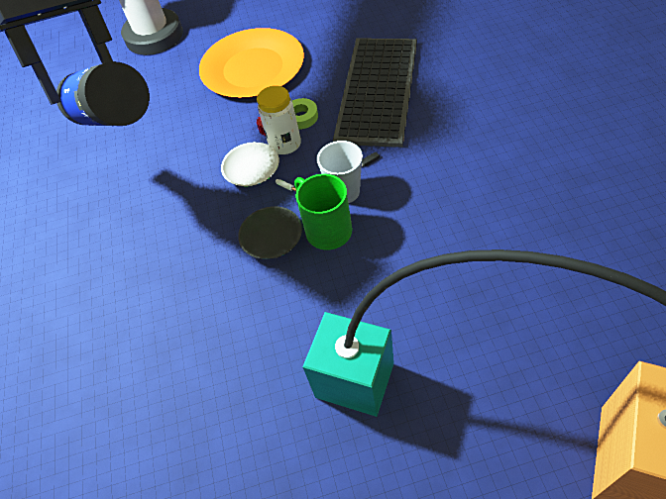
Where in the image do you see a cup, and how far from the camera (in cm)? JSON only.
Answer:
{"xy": [343, 161], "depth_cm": 99.4}

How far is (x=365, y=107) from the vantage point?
110.8 centimetres

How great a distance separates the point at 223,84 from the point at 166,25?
0.237 m

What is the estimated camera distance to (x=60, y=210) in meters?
1.071

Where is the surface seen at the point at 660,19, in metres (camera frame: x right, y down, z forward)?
(0.676, -0.475, 1.178)

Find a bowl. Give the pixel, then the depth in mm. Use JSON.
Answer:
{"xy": [270, 233], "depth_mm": 981}

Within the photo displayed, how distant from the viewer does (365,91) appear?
44.57 inches

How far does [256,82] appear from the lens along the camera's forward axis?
120.4cm

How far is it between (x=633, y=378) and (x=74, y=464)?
723mm

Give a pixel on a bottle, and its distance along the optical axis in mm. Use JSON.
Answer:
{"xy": [104, 95], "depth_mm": 702}

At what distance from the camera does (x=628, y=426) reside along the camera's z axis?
2.006 ft

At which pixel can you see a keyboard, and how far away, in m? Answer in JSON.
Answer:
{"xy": [377, 92], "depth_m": 1.127}

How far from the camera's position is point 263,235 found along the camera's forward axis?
3.216 ft

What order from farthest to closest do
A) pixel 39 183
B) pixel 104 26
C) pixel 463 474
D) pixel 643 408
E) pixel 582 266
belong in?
pixel 39 183 → pixel 104 26 → pixel 463 474 → pixel 643 408 → pixel 582 266

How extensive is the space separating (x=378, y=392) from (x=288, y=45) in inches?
32.03

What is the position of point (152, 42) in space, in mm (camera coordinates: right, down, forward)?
(-395, -454, 1277)

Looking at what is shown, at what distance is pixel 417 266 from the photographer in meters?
0.591

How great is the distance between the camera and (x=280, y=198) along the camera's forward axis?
102.6 centimetres

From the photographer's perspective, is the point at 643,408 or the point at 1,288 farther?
the point at 1,288

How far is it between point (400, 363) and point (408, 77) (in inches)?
23.57

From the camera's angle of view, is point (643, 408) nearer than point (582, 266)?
No
